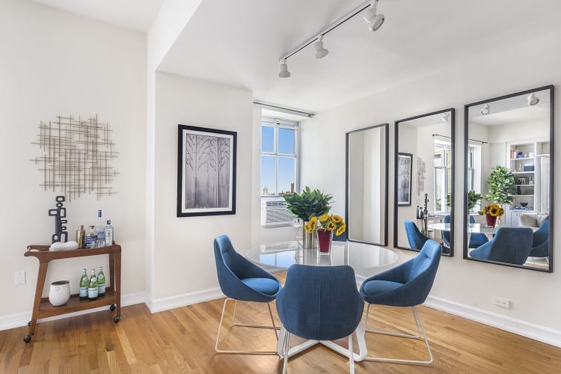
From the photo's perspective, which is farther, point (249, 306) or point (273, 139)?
point (273, 139)

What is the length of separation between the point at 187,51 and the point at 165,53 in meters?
0.22

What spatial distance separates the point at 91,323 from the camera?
2965 mm

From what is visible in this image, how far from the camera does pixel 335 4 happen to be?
210 centimetres

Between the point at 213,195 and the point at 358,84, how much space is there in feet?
7.17

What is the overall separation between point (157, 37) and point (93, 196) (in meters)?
1.74

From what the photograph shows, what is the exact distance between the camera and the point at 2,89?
2.78 metres

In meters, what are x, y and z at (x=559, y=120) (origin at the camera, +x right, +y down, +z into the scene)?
(2.30, -0.55, 2.56)

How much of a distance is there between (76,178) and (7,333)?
1468 millimetres

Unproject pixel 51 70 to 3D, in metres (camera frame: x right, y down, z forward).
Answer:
(-2.22, -1.12, 3.00)

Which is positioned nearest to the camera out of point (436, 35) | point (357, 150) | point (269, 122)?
point (436, 35)

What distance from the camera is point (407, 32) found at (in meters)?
2.51

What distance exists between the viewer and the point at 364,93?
161 inches

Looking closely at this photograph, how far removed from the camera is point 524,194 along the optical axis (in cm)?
273

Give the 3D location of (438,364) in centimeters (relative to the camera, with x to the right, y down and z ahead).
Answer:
(115, 129, 226)

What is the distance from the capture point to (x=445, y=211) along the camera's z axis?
331 centimetres

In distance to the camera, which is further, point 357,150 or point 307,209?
point 357,150

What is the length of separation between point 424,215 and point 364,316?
130 centimetres

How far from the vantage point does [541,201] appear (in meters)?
2.65

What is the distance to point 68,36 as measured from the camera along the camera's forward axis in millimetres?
3088

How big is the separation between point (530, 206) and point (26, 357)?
4263 millimetres

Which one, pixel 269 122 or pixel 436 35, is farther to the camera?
pixel 269 122

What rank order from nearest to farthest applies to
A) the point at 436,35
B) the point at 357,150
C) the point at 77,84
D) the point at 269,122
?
the point at 436,35 < the point at 77,84 < the point at 357,150 < the point at 269,122
